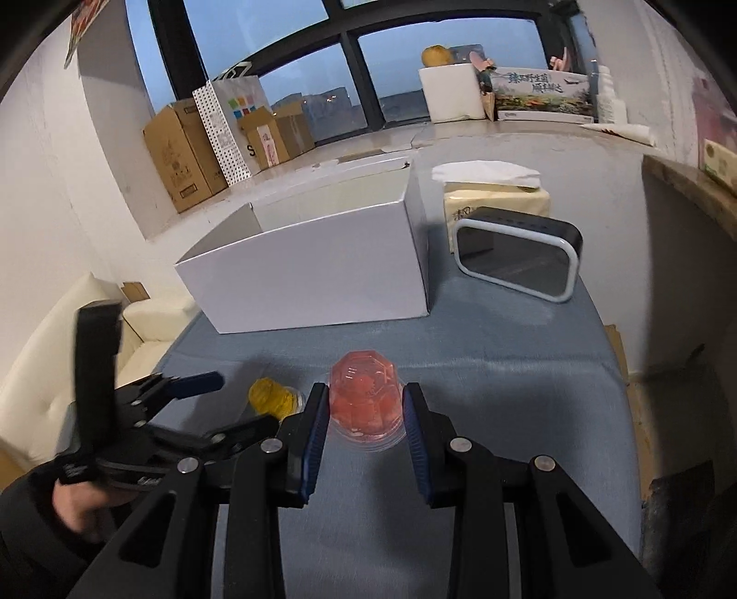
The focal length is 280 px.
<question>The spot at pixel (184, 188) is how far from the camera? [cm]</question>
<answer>77.5 centimeters</answer>
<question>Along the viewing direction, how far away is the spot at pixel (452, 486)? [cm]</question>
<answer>6.3 centimeters</answer>
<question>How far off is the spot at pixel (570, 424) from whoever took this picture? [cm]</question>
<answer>14.9 centimeters</answer>
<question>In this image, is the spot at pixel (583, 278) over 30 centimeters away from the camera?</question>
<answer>yes</answer>
